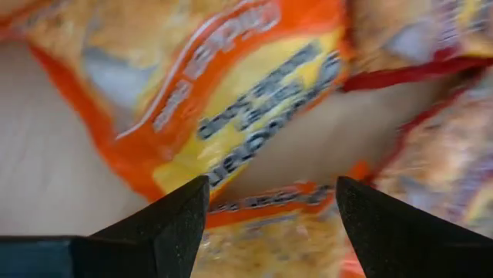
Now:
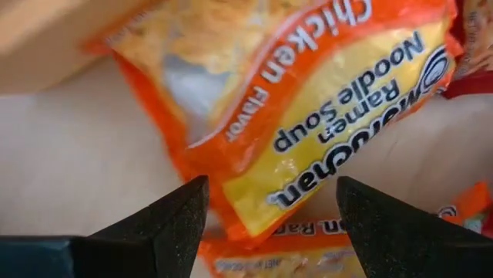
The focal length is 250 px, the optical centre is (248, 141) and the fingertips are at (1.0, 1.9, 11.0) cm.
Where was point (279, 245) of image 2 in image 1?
[207, 222]
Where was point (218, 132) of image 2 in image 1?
[145, 122]
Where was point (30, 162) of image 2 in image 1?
out of view
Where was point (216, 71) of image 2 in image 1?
[139, 65]
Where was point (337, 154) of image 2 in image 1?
[255, 140]
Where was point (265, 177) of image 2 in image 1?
[192, 161]
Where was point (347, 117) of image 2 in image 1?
[261, 108]
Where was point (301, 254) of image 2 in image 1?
[227, 228]
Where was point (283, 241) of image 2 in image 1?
[212, 218]
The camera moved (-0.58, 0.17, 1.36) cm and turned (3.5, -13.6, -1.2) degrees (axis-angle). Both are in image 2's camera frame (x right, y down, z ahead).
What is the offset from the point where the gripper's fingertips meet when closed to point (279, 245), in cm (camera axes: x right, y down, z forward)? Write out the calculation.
Match in image 1: (207, 222)
Lens distortion: small
Without the rotation = (207, 222) rotated by (-3.5, 13.6, 1.2) degrees = (265, 238)
Shift in x = 265 - 279 = -14 px
Pixels from centre = 265 - 248 = 17 px
Depth = (focal length * move right - pixels from centre * move ahead) / shift = (250 * (-0.58) - 17 * 1.36) / (-14) = (-145 - 23.12) / (-14) = -168.12 / (-14) = 12.0 cm
Right of the camera = (x - centre x) * depth / focal length = (279 - 248) * 12.0 / 250 = 1.5 cm
Down from the camera = (y - centre y) * depth / focal length = (245 - 141) * 12.0 / 250 = 5.0 cm
Offset = (right, down, depth) - fingertips = (1.5, 5.0, 12.0) - (1.0, 1.9, 11.0) = (0.5, 3.1, 1.0) cm
Between the fingers? no
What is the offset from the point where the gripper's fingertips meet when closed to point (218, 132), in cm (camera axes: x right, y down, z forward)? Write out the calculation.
Match in image 1: (145, 122)
Lens distortion: small
Without the rotation = (145, 122) rotated by (-3.5, 13.6, 1.2) degrees = (210, 137)
Shift in x = 210 - 218 = -8 px, too small to triangulate
Depth ~ 9.8 cm
Right of the camera = (x - centre x) * depth / focal length = (218 - 248) * 9.8 / 250 = -1.2 cm
Down from the camera = (y - centre y) * depth / focal length = (132 - 141) * 9.8 / 250 = -0.4 cm
Offset = (right, down, depth) - fingertips = (-1.2, -0.4, 9.8) - (1.0, 1.9, 11.0) = (-2.2, -2.3, -1.2) cm
Between the fingers? no
